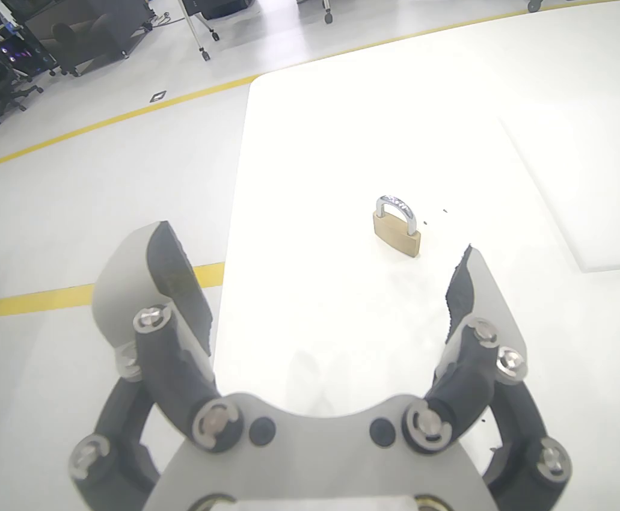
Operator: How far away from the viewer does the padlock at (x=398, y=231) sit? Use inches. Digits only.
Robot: 9.6
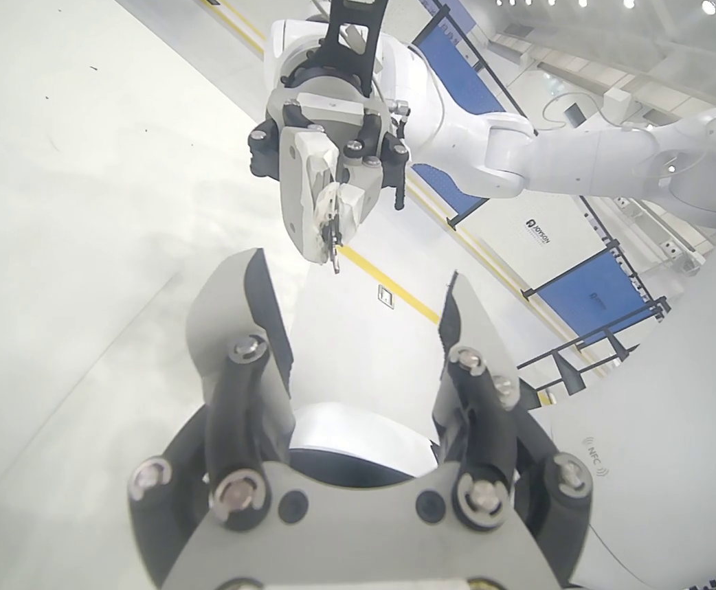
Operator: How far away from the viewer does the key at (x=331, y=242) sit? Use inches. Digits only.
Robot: 5.5
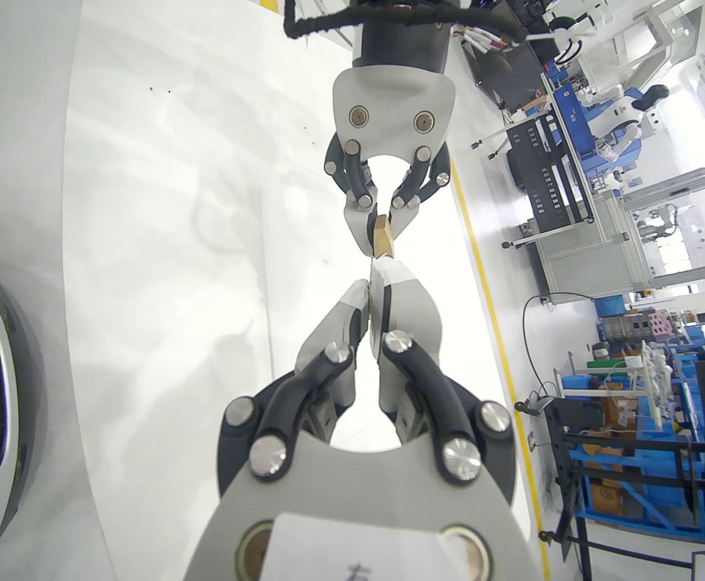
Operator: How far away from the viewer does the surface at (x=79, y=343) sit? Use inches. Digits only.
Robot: 7.1
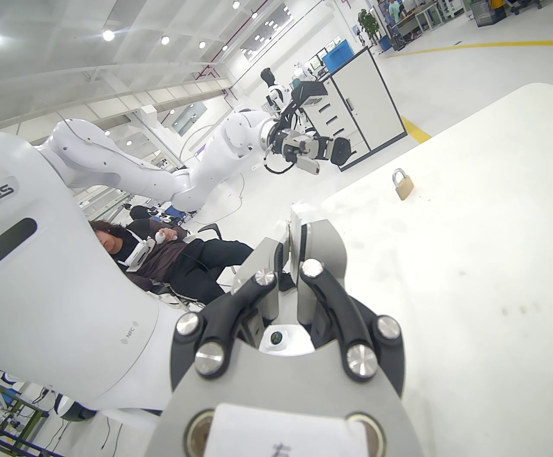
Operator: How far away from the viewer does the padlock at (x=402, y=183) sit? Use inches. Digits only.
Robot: 17.1
